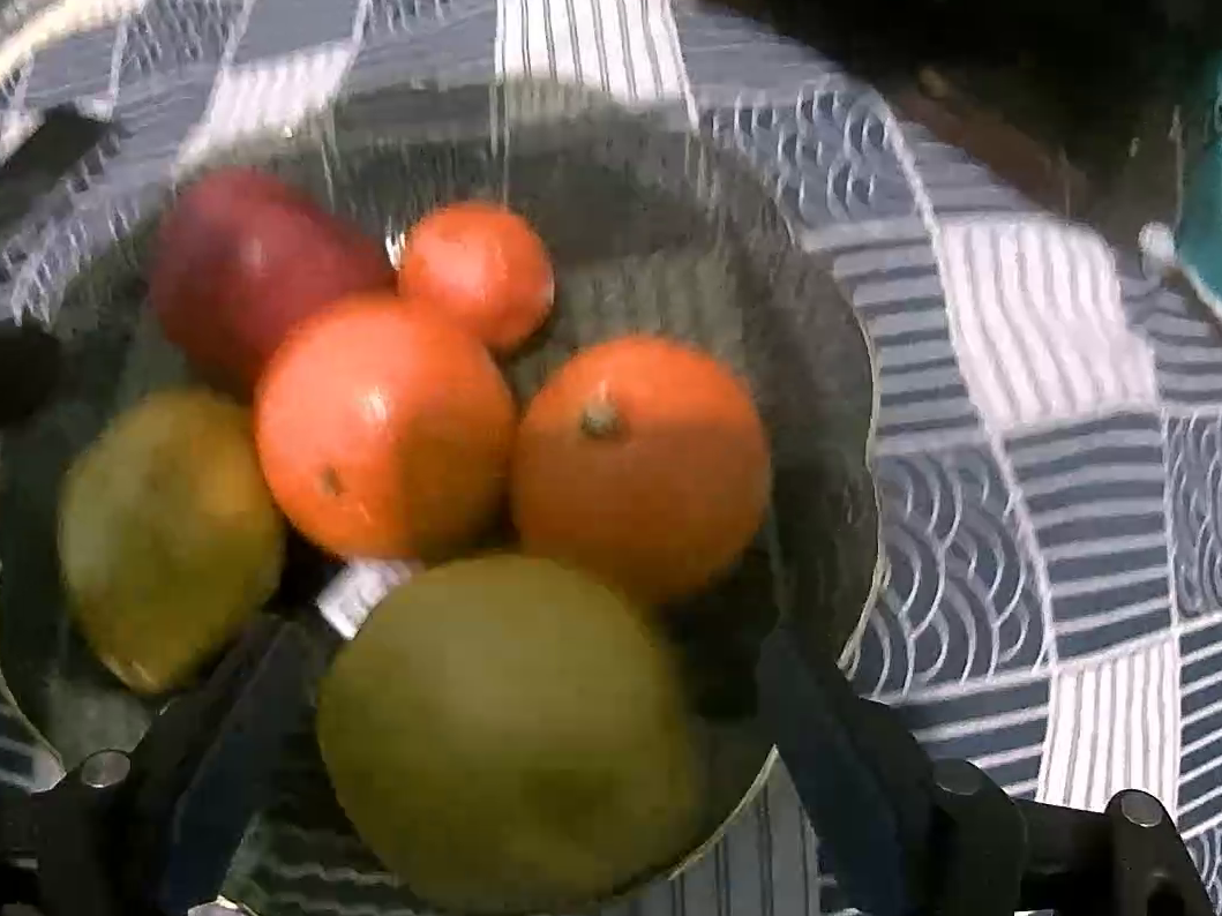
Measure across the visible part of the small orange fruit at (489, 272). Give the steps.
Real size ≈ 4.6 cm
Edges: (413, 228), (550, 308)
Size in pixels = √((550 - 413)² + (308 - 228)²) = 159 px
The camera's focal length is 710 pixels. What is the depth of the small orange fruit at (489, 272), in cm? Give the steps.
Depth = focal length × real size / size in pixels = 710 × 4.6 / 159 = 20.5 cm
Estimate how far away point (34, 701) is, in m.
0.153
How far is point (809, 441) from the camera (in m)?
0.164
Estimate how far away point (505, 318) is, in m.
0.198
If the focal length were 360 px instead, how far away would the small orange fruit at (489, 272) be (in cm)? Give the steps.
Depth = focal length × real size / size in pixels = 360 × 4.6 / 159 = 10.4 cm
